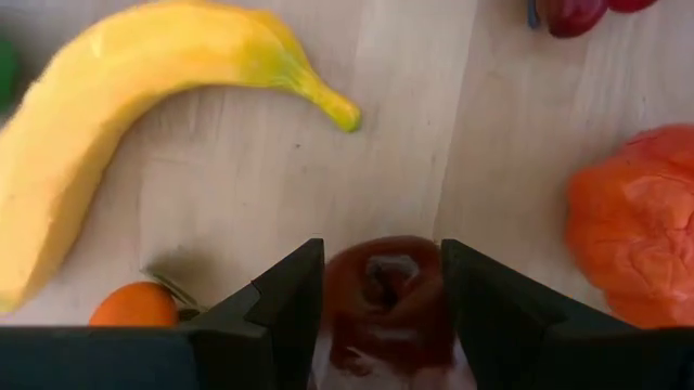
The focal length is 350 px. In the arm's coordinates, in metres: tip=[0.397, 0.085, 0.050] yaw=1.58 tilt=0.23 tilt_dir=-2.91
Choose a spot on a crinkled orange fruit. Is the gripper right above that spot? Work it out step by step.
Crinkled orange fruit: at (640, 226)
Spot straight below the gripper: (380, 247)
Error right in the image: about 0.081 m
Error up in the image: about 0.009 m
Image right, in the arm's axes = (cos(yaw), sin(yaw)) = (cos(1.58), sin(1.58)) = (-0.009, 1.000)
Image up, in the arm's axes = (-sin(yaw), cos(yaw)) = (-1.000, -0.009)
Move = error right * image right + error up * image up = 0.081 * (-0.009, 1.000) + 0.009 * (-1.000, -0.009) = (-0.010, 0.081) m
Target = tip + move = (0.397, 0.085) + (-0.010, 0.081) = (0.387, 0.166) m
Distance to move = sqrt((-0.010)^2 + 0.081^2) = 0.082 m
Lined up (within 0.02 m)? 0.082 >= 0.02, so no
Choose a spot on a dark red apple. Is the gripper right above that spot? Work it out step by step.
Dark red apple: at (382, 293)
Spot straight below the gripper: (380, 247)
Error right in the image: about 0.000 m
Error up in the image: about -0.012 m
Image right, in the arm's axes = (cos(yaw), sin(yaw)) = (cos(1.58), sin(1.58)) = (-0.009, 1.000)
Image up, in the arm's axes = (-sin(yaw), cos(yaw)) = (-1.000, -0.009)
Move = error right * image right + error up * image up = 0.000 * (-0.009, 1.000) + (-0.012) * (-1.000, -0.009) = (0.012, 0.000) m
Target = tip + move = (0.397, 0.085) + (0.012, 0.000) = (0.409, 0.085) m
Distance to move = sqrt(0.012^2 + 0.000^2) = 0.012 m
Lined up (within 0.02 m)? 0.012 < 0.02, so yes
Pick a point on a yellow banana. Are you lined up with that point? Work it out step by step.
Yellow banana: at (129, 108)
Spot straight below the gripper: (380, 247)
Error right in the image: about -0.095 m
Error up in the image: about 0.049 m
Image right, in the arm's axes = (cos(yaw), sin(yaw)) = (cos(1.58), sin(1.58)) = (-0.009, 1.000)
Image up, in the arm's axes = (-sin(yaw), cos(yaw)) = (-1.000, -0.009)
Move = error right * image right + error up * image up = -0.095 * (-0.009, 1.000) + 0.049 * (-1.000, -0.009) = (-0.048, -0.095) m
Target = tip + move = (0.397, 0.085) + (-0.048, -0.095) = (0.349, -0.010) m
Distance to move = sqrt((-0.048)^2 + (-0.095)^2) = 0.106 m
Lined up (within 0.02 m)? 0.106 >= 0.02, so no
